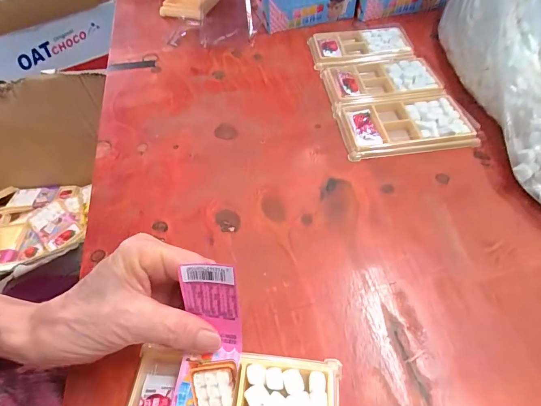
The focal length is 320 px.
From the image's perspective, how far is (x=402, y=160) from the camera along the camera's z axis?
333 millimetres

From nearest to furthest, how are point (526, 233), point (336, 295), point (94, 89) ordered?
point (336, 295)
point (526, 233)
point (94, 89)

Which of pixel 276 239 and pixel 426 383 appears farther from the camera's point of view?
pixel 276 239

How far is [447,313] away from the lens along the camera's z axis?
24.3 centimetres

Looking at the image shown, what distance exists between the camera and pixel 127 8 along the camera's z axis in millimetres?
662

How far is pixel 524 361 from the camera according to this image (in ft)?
0.725

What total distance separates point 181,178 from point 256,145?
3.54 inches

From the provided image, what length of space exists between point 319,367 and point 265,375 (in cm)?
3.6

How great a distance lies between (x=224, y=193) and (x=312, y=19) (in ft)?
1.162

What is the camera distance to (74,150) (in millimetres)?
740

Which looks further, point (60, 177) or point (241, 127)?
point (60, 177)

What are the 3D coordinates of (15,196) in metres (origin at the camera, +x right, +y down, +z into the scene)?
(-0.576, -0.015, 0.733)

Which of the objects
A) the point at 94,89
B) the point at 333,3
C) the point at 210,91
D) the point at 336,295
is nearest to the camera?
the point at 336,295

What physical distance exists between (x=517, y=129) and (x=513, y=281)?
152 mm

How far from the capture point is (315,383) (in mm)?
205

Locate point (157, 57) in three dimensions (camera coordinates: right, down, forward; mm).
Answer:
(-168, -215, 480)

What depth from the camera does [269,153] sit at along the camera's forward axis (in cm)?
35.4

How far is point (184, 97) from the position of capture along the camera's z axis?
0.426m

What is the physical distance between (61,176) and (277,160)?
0.677m

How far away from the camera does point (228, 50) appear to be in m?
0.477

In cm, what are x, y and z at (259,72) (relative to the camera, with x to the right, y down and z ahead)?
(-1.5, -18.3, 45.4)

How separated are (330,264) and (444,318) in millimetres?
91

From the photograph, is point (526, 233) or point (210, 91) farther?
point (210, 91)
